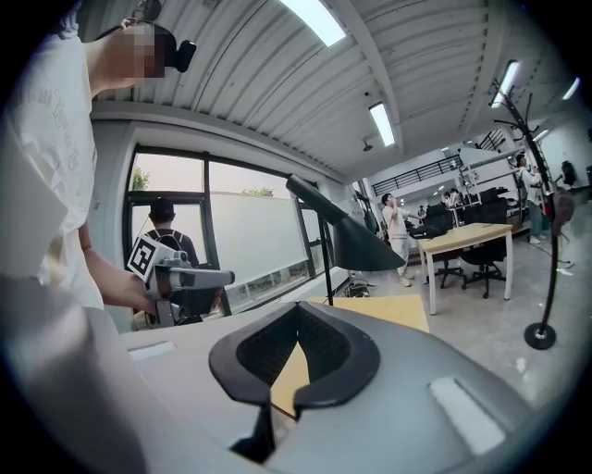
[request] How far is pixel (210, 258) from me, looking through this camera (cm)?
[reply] About 143.1 cm.
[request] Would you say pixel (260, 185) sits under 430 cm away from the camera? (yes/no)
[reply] Yes
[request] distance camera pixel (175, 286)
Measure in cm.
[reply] Close to 18.0 cm.
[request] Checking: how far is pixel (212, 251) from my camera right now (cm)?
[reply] I'd say 144.1 cm.
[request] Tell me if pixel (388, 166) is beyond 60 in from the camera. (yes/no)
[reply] Yes
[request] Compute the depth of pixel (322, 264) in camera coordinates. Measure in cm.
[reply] About 313.5 cm from the camera.
